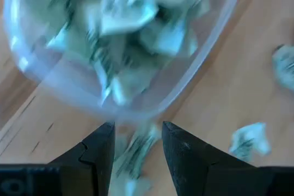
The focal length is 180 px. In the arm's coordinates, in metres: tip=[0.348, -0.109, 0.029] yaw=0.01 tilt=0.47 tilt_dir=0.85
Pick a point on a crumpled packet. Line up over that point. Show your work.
Crumpled packet: pixel (134, 155)
Spot straight below the gripper: (125, 124)
Gap right in the picture ≈ 0.004 m
Gap up in the picture ≈ -0.022 m
Picture right, in the arm's axes = (cos(yaw), sin(yaw)) = (cos(0.01), sin(0.01)) = (1.000, 0.010)
Picture up, in the arm's axes = (-sin(yaw), cos(yaw)) = (-0.010, 1.000)
Move = gap right * picture right + gap up * picture up = 0.004 * (1.000, 0.010) + (-0.022) * (-0.010, 1.000) = (0.004, -0.022) m
New position = tip + move = (0.348, -0.109) + (0.004, -0.022) = (0.352, -0.131) m
Length of the move = sqrt(0.004^2 + (-0.022)^2) = 0.022 m
Already lined up (within 0.02 m)? 0.022 >= 0.02, so no
